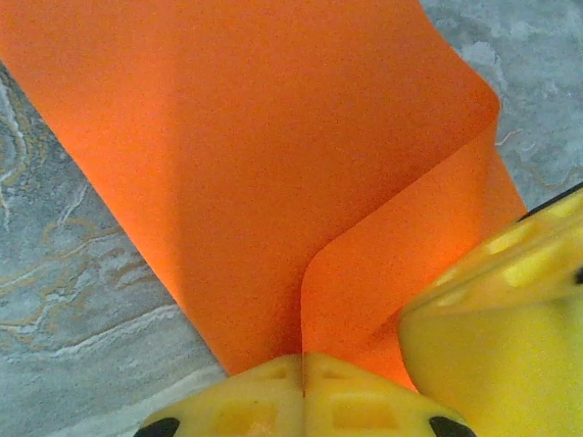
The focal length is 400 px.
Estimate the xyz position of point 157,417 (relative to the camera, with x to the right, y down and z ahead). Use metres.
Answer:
(-0.022, 0.032, 0.064)

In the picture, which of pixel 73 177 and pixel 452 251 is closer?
pixel 73 177

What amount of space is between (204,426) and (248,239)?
4.0 centimetres

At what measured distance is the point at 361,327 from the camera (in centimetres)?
9.7

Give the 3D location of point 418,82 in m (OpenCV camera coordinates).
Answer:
(0.034, -0.037, 0.108)

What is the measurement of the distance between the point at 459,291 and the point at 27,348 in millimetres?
81

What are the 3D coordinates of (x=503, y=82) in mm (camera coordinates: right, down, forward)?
(65, -42, 122)

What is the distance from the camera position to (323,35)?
99 mm

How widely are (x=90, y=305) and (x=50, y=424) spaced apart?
0.077 feet

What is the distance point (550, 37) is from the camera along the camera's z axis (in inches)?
5.10

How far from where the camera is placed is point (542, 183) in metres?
0.125

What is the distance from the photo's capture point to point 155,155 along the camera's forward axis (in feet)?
0.277

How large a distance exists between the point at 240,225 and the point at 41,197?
0.040 m

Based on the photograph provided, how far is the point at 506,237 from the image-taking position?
3.20 inches

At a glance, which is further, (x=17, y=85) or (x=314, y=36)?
(x=314, y=36)

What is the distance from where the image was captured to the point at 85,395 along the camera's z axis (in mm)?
79

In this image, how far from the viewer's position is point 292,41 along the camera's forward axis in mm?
97

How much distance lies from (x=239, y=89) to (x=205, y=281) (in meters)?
0.044

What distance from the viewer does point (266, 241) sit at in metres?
0.092

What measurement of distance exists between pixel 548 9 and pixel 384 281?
0.108m

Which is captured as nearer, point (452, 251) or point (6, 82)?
point (6, 82)
